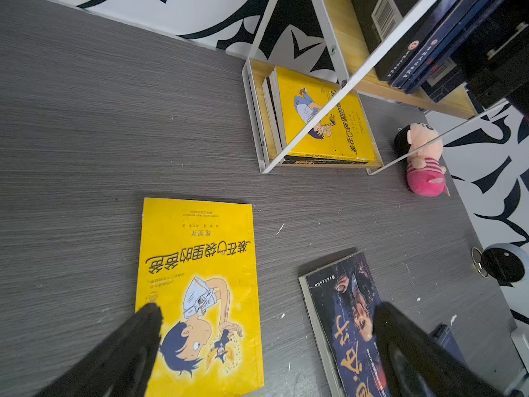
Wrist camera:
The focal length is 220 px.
If the image is given a quarter turn clockwise, would the yellow book located at (196, 258) end up below or above the dark book located at (380, 15)?
above
If a robot used the yellow book located at (196, 258)'s position as its estimate of where the dark book located at (380, 15) is, which way would that estimate be off in the image, left or right?
left
Measuring distance in pixels from the image's bottom edge, which of the dark book located at (380, 15) or the yellow book located at (196, 258) is farther?
the dark book
If the photo were flipped upside down, which of the dark book located at (380, 15) or the yellow book located at (196, 258) would end up nearer the top edge?
the yellow book
